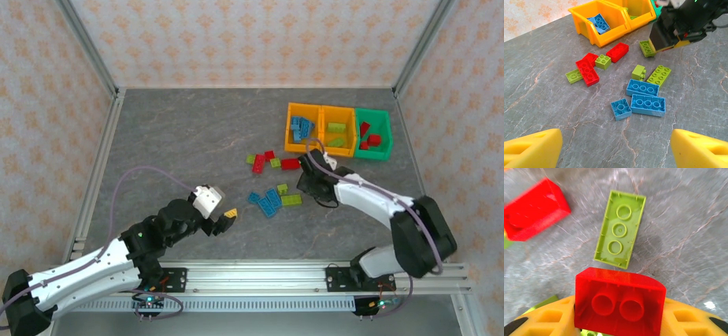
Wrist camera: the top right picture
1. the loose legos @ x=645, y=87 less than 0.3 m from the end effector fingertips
yes
